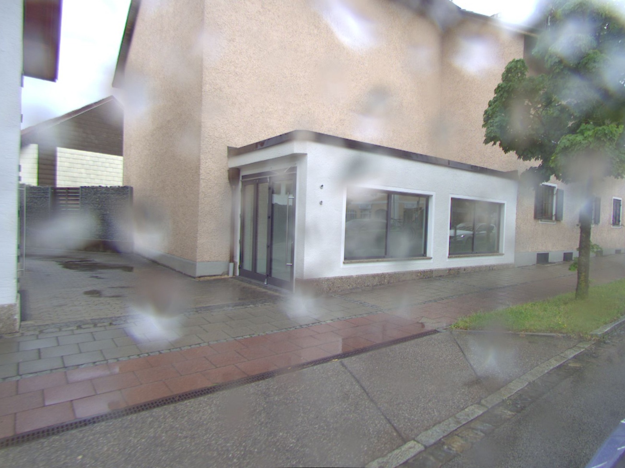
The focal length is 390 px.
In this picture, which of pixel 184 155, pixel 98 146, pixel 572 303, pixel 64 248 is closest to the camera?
pixel 572 303

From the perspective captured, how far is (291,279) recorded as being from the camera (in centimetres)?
789

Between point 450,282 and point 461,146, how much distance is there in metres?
6.94

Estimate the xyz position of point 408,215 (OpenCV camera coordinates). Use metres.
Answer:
(3.39, -0.64, 13.64)

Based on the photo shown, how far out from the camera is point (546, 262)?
43.9 feet

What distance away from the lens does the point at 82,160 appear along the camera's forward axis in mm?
31928

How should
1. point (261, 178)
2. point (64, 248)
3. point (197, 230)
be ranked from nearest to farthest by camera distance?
point (261, 178) < point (197, 230) < point (64, 248)

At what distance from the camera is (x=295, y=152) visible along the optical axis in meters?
7.54

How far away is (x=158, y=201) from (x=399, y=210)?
7947 millimetres

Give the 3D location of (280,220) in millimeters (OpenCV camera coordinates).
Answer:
(-865, -347, 10657)

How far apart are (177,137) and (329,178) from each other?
549cm

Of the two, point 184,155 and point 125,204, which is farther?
point 125,204

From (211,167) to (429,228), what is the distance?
18.8ft

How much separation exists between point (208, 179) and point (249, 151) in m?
1.44

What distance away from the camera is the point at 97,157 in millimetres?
32803

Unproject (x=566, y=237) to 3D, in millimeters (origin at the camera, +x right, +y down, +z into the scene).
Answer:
(9850, 125, 14775)

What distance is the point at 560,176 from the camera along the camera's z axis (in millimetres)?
7998

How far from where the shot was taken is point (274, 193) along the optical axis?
34.6 ft

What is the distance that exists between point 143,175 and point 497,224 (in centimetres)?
1221

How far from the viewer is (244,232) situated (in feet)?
33.3

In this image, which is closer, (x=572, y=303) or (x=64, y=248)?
(x=572, y=303)

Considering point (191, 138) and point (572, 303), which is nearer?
point (572, 303)

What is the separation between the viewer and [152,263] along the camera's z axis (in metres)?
12.4
